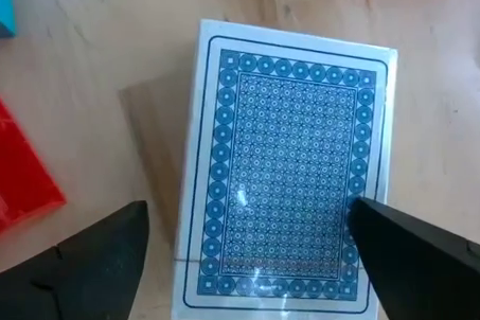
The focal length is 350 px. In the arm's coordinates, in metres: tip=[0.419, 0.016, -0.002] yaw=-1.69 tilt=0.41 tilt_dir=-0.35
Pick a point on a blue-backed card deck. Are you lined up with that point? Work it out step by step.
Blue-backed card deck: at (288, 139)
Spot straight below the gripper: (260, 218)
Gap right in the picture ≈ 0.007 m
Gap up in the picture ≈ 0.024 m
Picture right, in the arm's axes = (cos(yaw), sin(yaw)) = (cos(-1.69), sin(-1.69)) = (-0.119, -0.993)
Picture up, in the arm's axes = (-sin(yaw), cos(yaw)) = (0.993, -0.119)
Move = gap right × picture right + gap up × picture up = 0.007 × (-0.119, -0.993) + 0.024 × (0.993, -0.119) = (0.023, -0.010) m
Target = tip + move = (0.419, 0.016) + (0.023, -0.010) = (0.442, 0.006) m
Distance to move = √(0.023² + (-0.010)²) = 0.025 m
Lined up (within 0.02 m)? 0.025 ≥ 0.02, so no
